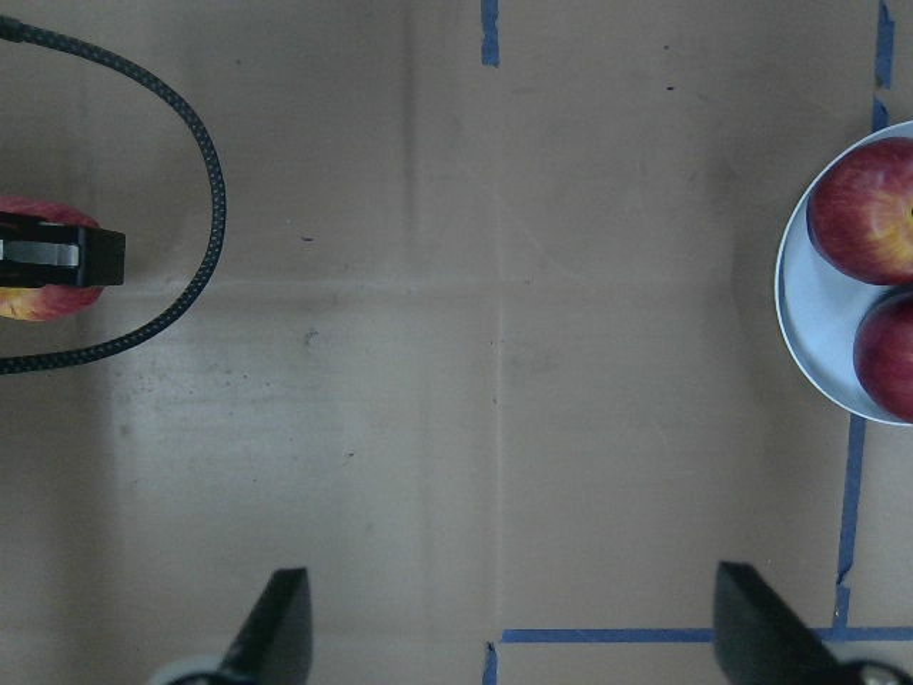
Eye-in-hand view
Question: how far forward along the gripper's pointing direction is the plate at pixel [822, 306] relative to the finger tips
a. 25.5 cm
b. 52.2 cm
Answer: a

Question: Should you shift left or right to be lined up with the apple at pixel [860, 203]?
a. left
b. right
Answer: b

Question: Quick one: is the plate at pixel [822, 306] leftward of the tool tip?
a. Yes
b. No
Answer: b

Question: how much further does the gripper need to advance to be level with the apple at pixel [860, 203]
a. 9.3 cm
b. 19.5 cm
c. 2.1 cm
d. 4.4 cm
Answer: b

